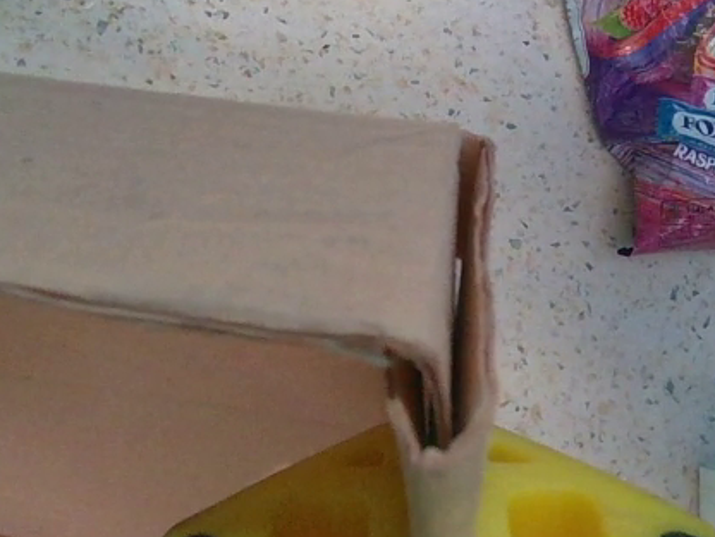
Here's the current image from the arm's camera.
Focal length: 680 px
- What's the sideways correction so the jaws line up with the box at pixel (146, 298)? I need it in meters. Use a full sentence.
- Seen from the wrist camera, the box at pixel (146, 298) is offset from the fingertips by 0.029 m to the left.
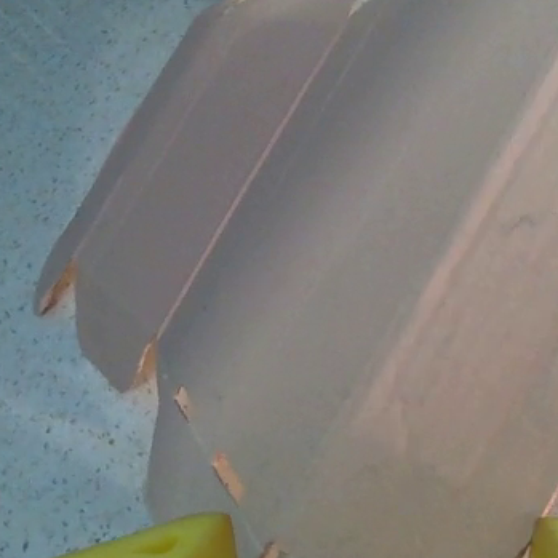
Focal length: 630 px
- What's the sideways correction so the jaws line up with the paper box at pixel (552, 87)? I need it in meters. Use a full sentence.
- Seen from the wrist camera, the paper box at pixel (552, 87) is offset from the fingertips by 0.026 m to the right.
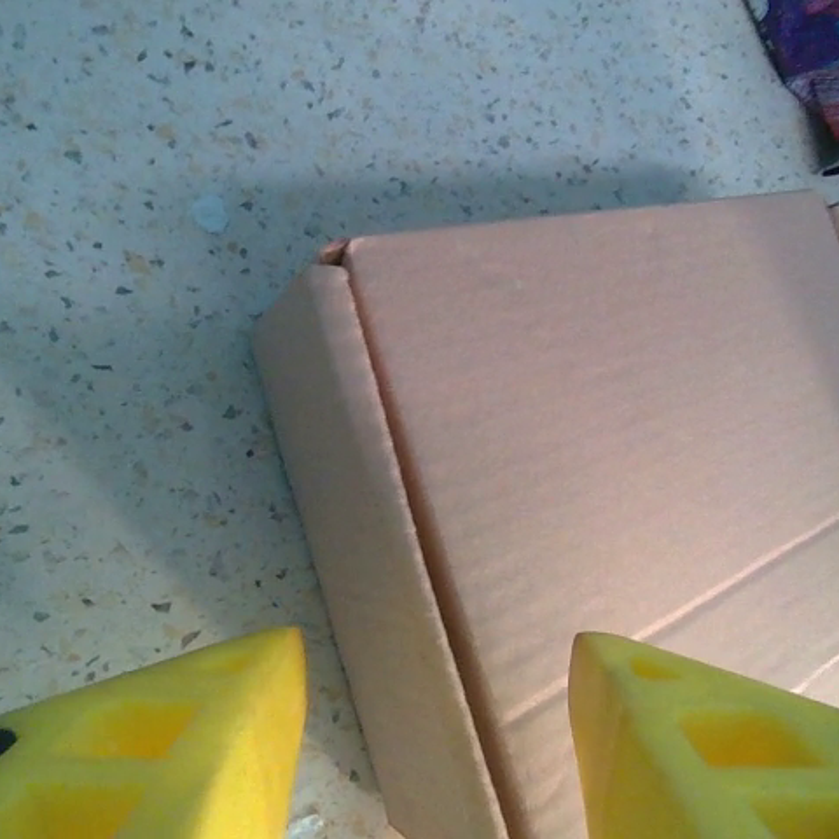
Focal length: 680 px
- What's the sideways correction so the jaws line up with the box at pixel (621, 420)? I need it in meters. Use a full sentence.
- Seen from the wrist camera, the box at pixel (621, 420) is offset from the fingertips by 0.033 m to the right.
